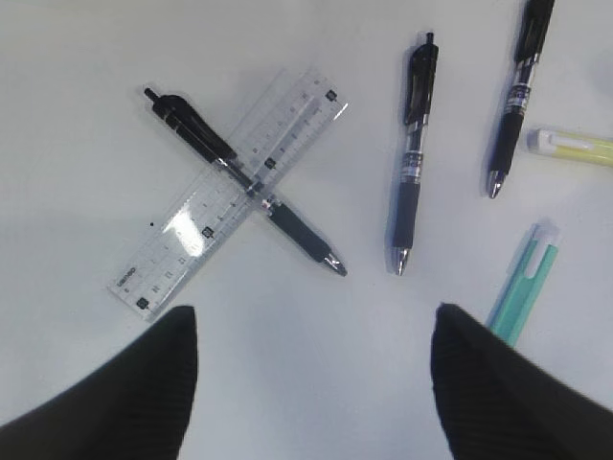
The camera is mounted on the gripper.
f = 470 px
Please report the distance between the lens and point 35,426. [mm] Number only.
69
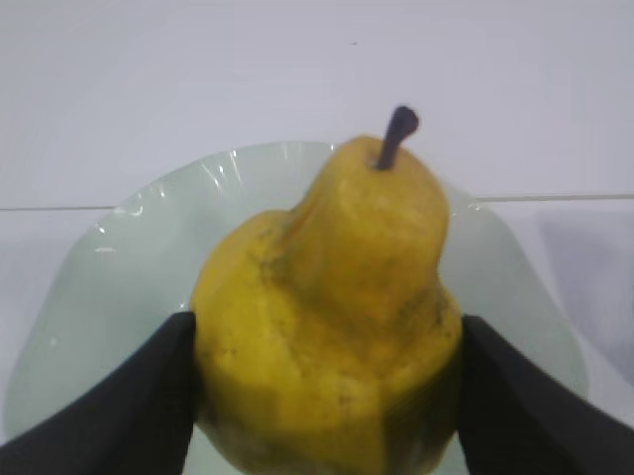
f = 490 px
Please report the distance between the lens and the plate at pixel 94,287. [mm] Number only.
215
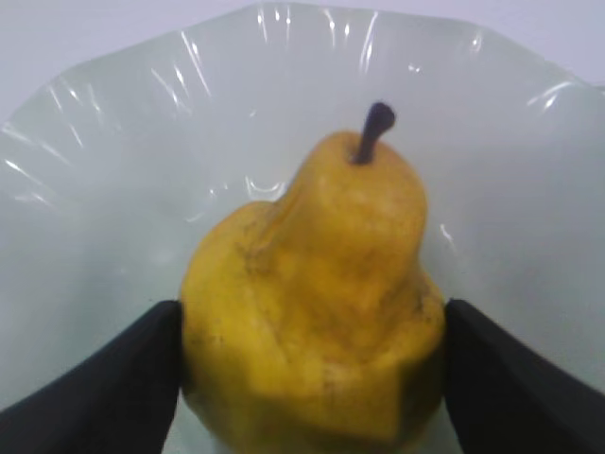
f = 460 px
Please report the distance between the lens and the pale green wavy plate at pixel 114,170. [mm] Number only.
162
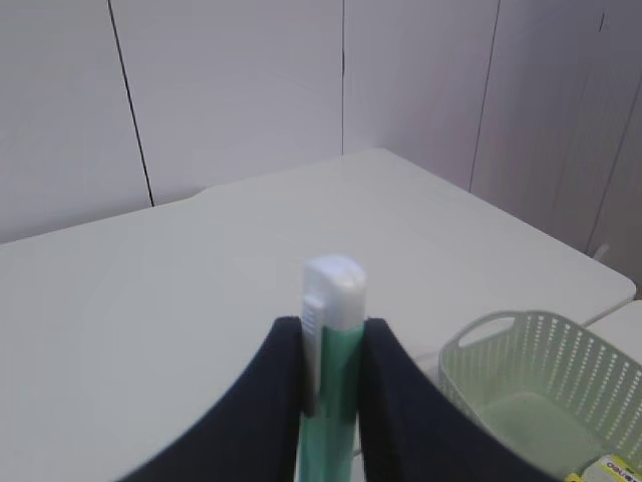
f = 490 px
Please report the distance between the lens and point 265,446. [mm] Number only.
69
